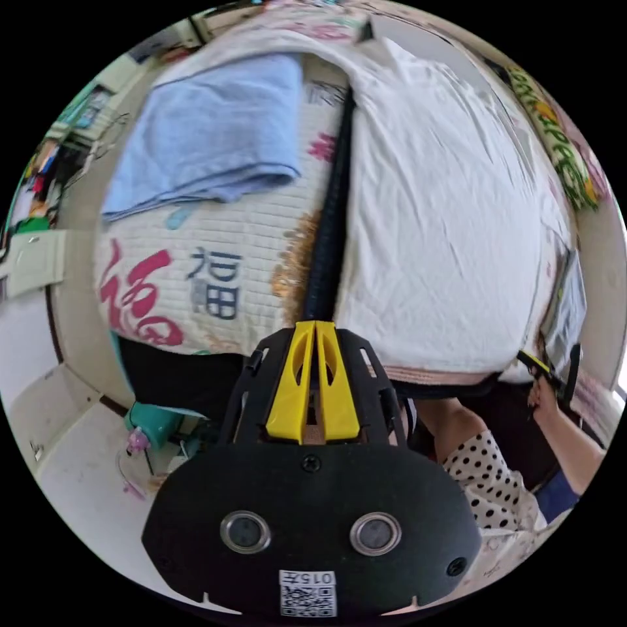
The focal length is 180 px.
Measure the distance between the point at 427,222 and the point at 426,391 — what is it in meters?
0.33

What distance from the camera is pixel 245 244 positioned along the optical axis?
22.6 centimetres

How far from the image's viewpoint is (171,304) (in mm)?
235

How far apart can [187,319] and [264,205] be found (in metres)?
0.20

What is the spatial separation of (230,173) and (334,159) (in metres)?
0.14

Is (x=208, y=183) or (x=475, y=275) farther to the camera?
(x=475, y=275)

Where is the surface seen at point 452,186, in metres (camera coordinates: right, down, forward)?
(0.219, -0.218, 0.205)

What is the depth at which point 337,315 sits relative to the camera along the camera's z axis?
24.8 centimetres

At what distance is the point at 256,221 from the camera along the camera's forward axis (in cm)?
22.1

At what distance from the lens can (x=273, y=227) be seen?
226 millimetres

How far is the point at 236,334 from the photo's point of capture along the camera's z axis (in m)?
0.26

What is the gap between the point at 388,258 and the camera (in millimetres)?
233

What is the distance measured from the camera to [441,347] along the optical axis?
0.28m

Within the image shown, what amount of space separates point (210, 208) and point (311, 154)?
0.17m

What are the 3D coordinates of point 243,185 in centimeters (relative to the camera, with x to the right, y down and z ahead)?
(-9.5, -17.1, 18.6)

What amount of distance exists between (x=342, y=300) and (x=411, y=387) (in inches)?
9.64

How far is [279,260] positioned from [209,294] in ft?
0.37

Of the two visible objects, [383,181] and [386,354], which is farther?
[386,354]

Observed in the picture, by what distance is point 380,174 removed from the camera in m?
0.20

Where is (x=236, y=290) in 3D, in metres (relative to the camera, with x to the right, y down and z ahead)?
(-0.113, -0.040, 0.236)
